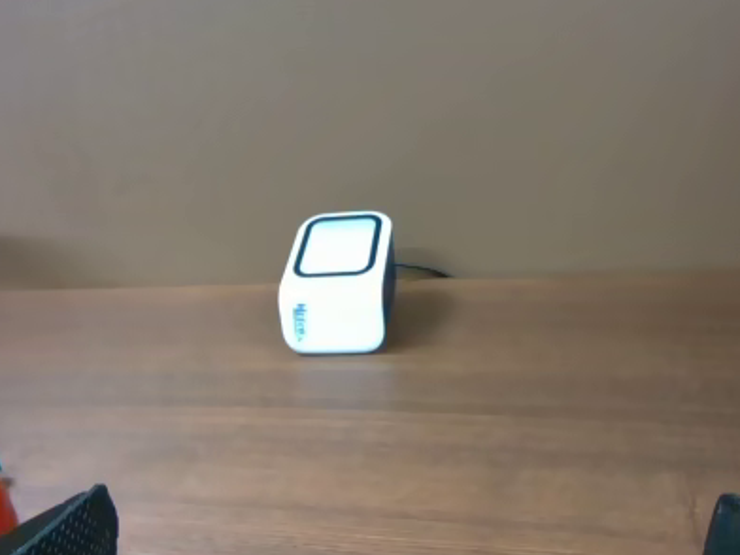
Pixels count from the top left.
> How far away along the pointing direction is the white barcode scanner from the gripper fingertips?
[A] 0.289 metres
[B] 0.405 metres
B
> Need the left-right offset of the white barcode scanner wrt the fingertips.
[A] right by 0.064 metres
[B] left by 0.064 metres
B
